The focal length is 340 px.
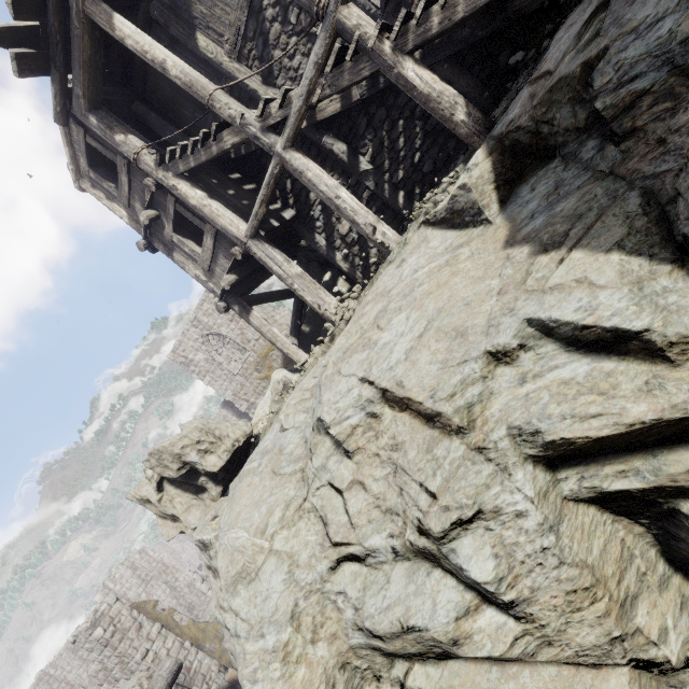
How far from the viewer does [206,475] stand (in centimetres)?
764

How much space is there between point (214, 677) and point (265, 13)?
2208cm

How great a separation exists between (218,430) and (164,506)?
8.48 ft

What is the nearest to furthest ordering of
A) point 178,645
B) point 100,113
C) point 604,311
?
point 604,311, point 100,113, point 178,645

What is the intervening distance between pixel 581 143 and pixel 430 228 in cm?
196

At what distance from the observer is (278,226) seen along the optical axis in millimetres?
9211

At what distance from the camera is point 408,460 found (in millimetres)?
3572

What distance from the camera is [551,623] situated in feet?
9.39

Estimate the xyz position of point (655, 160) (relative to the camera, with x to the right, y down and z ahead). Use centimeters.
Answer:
(267, -158, 296)

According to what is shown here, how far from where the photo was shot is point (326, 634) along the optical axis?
4.12 metres

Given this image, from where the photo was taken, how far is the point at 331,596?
4.23 meters

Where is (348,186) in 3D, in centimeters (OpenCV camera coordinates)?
(10, -408, 892)

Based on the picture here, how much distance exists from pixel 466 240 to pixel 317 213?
6.17 meters

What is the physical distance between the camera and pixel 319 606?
4258 mm

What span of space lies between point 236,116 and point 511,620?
28.4 feet

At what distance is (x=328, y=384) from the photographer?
15.9 ft

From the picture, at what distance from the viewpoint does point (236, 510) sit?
566cm

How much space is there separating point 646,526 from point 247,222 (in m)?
8.85

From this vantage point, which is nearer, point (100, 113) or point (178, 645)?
point (100, 113)

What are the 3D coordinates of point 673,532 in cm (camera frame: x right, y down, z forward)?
(268, 153, 281)

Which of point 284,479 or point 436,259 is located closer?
point 436,259

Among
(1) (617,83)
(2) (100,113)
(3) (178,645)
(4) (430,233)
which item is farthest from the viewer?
(3) (178,645)

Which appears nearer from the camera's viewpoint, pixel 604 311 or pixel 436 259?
pixel 604 311
